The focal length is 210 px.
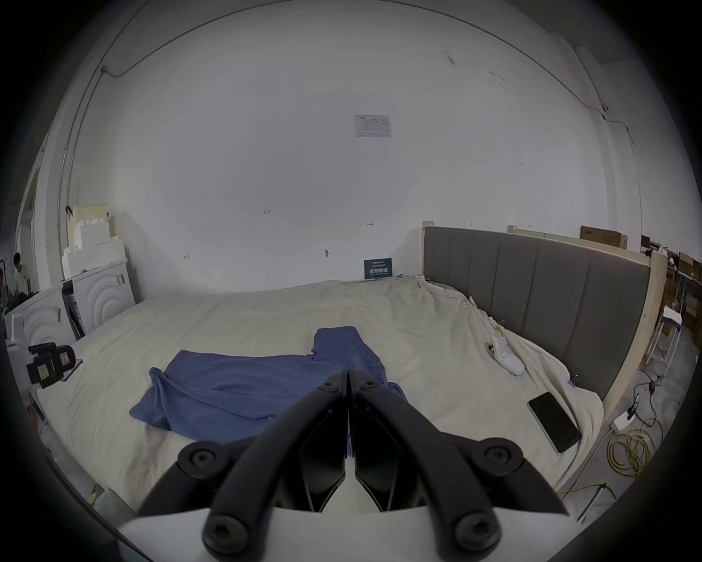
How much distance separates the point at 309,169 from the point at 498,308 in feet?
3.774

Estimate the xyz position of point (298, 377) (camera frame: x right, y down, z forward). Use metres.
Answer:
(-0.122, 0.223, 0.443)

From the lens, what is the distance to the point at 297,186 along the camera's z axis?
1.098 metres

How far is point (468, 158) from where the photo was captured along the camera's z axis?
3.727 ft

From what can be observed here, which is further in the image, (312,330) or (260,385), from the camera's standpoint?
(312,330)

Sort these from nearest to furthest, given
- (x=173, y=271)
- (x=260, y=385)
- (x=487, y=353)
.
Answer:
(x=260, y=385) → (x=487, y=353) → (x=173, y=271)

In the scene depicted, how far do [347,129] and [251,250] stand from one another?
0.938 m

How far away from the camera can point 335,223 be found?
118.0 centimetres

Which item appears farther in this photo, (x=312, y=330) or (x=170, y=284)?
(x=170, y=284)

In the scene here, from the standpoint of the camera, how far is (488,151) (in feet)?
3.691

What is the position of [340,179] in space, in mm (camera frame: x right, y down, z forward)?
(-65, -590, 1115)

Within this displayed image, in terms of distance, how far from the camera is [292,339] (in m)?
0.616

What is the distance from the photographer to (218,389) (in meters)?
0.381

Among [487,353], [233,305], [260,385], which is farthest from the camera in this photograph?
[233,305]

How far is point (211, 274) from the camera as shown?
116.4cm

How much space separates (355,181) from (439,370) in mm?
1069

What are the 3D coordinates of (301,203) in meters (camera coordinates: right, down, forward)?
(-0.287, -0.451, 1.129)

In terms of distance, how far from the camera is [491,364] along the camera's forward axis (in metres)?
0.411

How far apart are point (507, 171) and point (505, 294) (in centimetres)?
134.2

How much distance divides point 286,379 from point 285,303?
0.504m

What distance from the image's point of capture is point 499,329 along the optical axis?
1.650ft

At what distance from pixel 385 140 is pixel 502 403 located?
134.9cm

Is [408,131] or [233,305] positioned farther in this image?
[408,131]
